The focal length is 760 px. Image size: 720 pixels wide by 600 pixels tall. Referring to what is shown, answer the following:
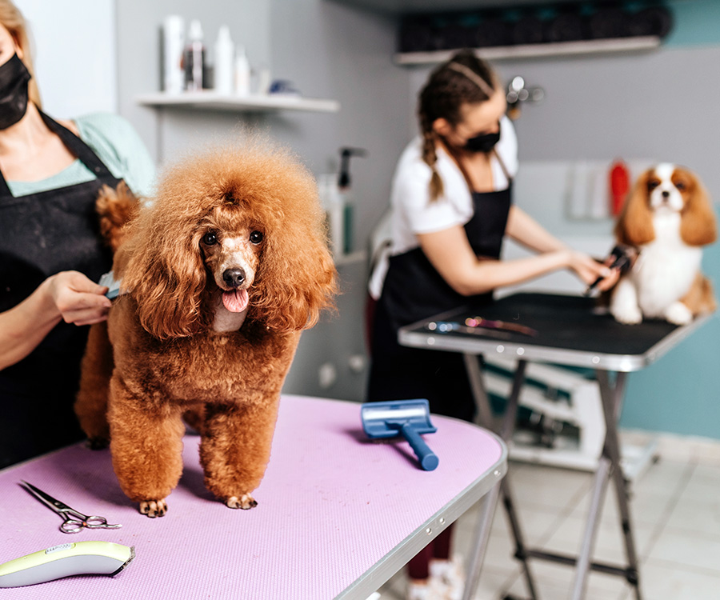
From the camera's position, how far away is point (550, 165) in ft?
11.1

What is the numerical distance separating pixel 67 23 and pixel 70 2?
0.05m

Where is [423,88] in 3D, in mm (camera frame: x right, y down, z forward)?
(171, -570, 2043)

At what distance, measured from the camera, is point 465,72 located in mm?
1920

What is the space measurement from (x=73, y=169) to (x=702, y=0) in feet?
9.02

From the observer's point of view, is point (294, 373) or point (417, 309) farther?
point (294, 373)

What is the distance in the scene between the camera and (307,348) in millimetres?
2898

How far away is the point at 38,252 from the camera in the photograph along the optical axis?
47.0 inches

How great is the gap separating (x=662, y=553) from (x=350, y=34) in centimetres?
230

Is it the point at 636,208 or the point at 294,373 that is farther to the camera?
the point at 294,373

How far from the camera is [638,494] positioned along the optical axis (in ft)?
9.73

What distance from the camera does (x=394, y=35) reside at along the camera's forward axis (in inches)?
138

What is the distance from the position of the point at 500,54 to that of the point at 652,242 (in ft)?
4.97

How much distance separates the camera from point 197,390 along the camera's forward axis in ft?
2.96

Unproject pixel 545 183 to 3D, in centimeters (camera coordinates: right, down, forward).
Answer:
(83, -52, 340)

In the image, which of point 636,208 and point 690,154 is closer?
point 636,208

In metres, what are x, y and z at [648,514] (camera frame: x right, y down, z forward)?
(1.06, 0.79, 2.79)

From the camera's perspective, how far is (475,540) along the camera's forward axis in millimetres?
1872

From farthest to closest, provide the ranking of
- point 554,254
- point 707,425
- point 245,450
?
point 707,425, point 554,254, point 245,450

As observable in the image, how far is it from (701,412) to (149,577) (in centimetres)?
298

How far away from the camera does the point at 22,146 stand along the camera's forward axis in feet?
4.00

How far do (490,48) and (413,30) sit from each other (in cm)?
38

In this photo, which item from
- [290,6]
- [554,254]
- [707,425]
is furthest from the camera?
[707,425]
